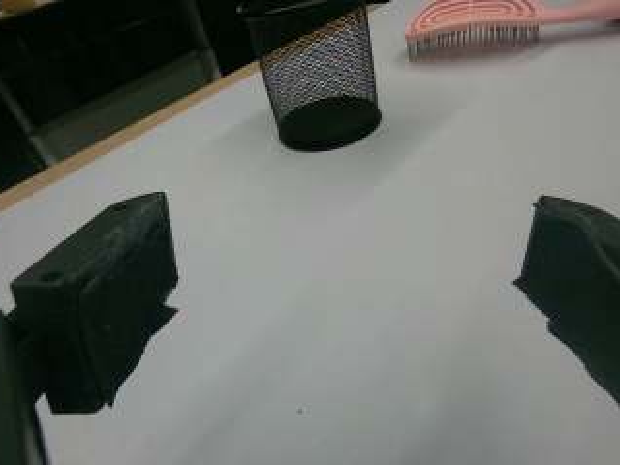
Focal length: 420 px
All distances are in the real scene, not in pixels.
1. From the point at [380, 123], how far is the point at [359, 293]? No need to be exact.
7 in
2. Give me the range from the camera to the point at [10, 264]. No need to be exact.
11 in
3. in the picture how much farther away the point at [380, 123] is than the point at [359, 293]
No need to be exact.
5 in
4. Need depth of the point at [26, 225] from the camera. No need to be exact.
13 in
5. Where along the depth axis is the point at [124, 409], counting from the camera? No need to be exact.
7 in
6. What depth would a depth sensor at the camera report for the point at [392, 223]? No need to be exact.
9 in
